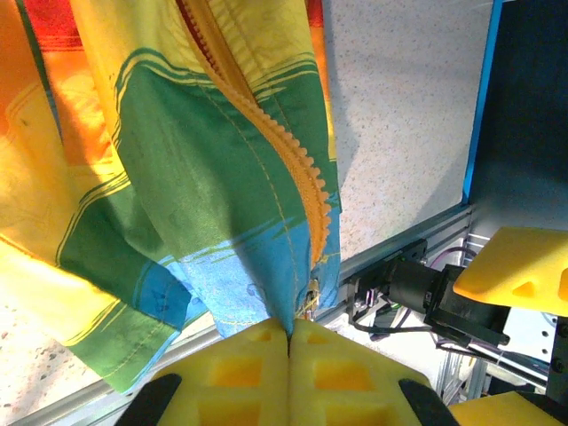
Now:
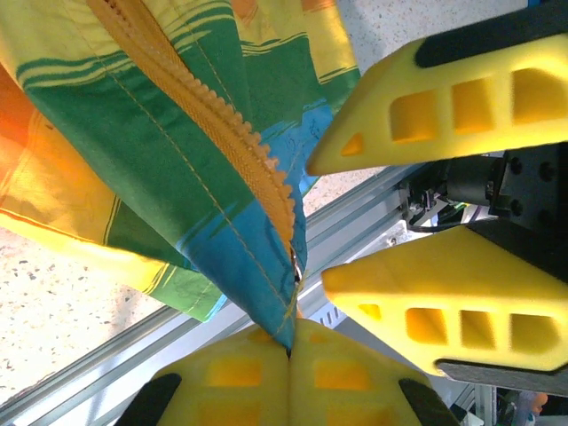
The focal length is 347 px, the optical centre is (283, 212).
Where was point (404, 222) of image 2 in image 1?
[346, 316]
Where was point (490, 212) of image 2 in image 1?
[425, 320]
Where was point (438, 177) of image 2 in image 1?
[383, 278]
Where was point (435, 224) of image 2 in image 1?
[372, 323]
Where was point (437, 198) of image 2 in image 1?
[380, 297]
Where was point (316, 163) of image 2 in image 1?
moved
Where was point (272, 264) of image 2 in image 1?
moved
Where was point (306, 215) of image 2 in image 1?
hidden
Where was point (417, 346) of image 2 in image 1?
out of view
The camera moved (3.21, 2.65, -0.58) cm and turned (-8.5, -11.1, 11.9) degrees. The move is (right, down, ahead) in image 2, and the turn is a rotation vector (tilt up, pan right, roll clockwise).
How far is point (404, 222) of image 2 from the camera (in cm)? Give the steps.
In image 1: (346, 316)
Lens distortion: small
Without the rotation = (346, 316) rotated by (8.5, 11.1, -11.9) degrees = (431, 244)
Shift in x = 431 - 404 = 27 px
Pixels from centre = 431 - 283 = 148 px
Depth = (focal length * move right - pixels from centre * move ahead) / shift = (347 * 3.21 - 148 * (-0.58)) / 27 = (1113.87 - (-85.84)) / 27 = 1199.71 / 27 = 44.4 cm
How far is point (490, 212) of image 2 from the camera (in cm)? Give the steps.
In image 1: (425, 320)
Lens distortion: small
Without the rotation = (425, 320) rotated by (8.5, 11.1, -11.9) degrees = (521, 234)
Shift in x = 521 - 490 = 31 px
Pixels from centre = 521 - 283 = 238 px
Depth = (focal length * move right - pixels from centre * move ahead) / shift = (347 * 3.21 - 238 * (-0.58)) / 31 = (1113.87 - (-138.04)) / 31 = 1251.91 / 31 = 40.4 cm
